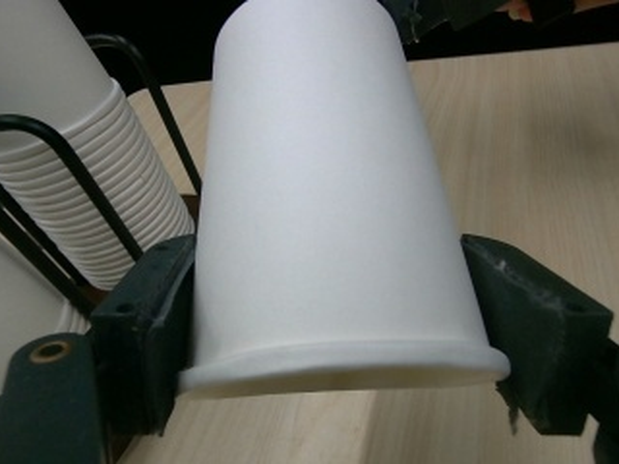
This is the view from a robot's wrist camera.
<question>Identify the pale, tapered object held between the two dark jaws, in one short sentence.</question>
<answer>It is a white paper cup held upside down.</answer>
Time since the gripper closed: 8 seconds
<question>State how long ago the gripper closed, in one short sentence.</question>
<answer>The gripper closed 8 seconds ago.</answer>
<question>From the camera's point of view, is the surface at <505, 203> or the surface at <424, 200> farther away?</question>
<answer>Of the surface at <424, 200> and the surface at <505, 203>, the more remote from the camera is the surface at <505, 203>.</answer>
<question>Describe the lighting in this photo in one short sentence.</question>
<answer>The lighting is fairly dim and soft, with a very dark area at the top of the photo.</answer>
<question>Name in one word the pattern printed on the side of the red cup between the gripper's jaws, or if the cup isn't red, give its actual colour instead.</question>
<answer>White</answer>
